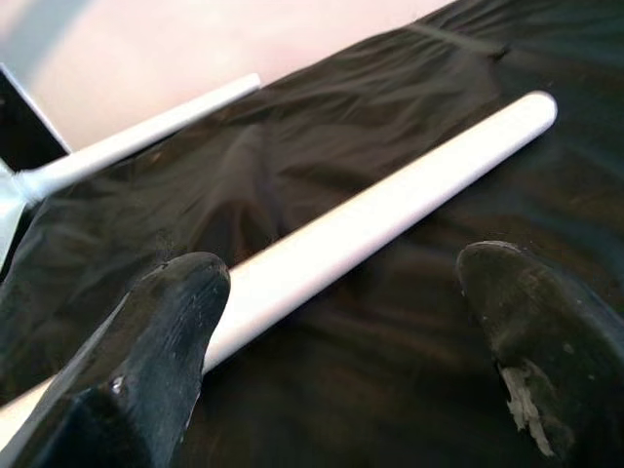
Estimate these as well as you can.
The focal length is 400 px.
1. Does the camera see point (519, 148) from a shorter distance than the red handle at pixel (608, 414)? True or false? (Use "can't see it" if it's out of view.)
can't see it
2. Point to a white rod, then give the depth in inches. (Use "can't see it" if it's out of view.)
(390, 210), 8 inches
